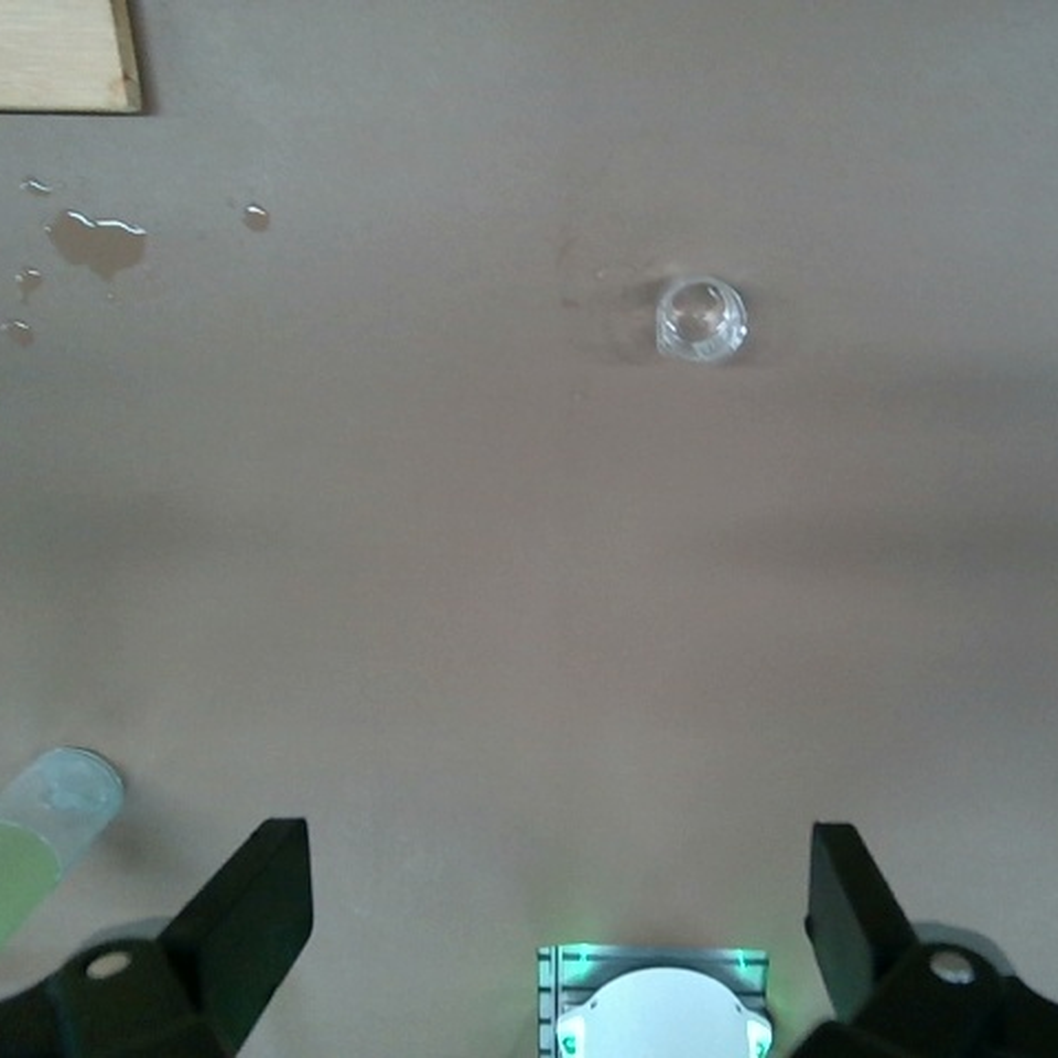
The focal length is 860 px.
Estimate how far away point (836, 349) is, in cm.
52.4
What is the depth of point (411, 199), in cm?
49.8
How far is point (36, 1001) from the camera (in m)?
0.103
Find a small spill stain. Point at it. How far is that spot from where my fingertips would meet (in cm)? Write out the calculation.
Where the fingertips would meet: at (568, 843), depth ≈ 16.4 cm
Small spill stain: at (106, 247), depth ≈ 51.2 cm
Forward = object depth − fingertip depth = 51.2 − 16.4 = 34.8 cm
Right of the fingertips ≈ -30.3 cm
Down from the fingertips ≈ -23.2 cm
Total distance = √(forward² + right² + down²) = √(34.8² + (-30.3)² + (-23.2)²) = 51.6 cm
